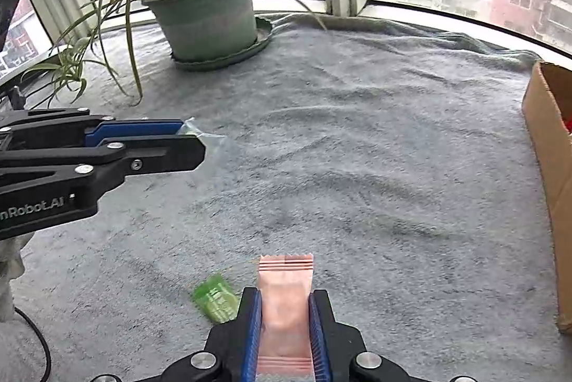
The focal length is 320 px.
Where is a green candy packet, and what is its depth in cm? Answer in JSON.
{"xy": [217, 296], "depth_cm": 20.4}
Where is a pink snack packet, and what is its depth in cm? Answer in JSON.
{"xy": [286, 305], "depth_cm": 11.6}
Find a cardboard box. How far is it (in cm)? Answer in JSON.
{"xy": [557, 179], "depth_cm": 18.1}
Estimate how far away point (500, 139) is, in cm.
24.4
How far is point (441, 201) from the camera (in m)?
0.220
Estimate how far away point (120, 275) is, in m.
0.228
